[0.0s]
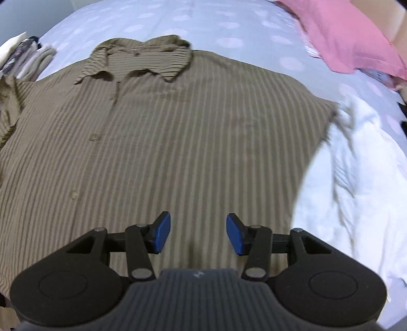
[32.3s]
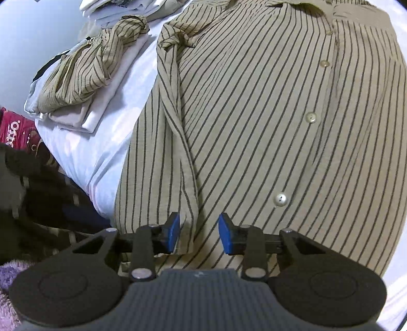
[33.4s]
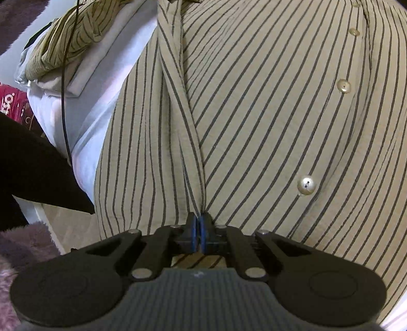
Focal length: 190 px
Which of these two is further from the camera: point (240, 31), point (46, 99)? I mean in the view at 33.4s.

point (46, 99)

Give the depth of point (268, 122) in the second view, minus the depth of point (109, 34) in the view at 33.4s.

-34 millimetres

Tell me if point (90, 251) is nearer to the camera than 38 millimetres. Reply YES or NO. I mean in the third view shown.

NO

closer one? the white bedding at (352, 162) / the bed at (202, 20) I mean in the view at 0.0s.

the white bedding

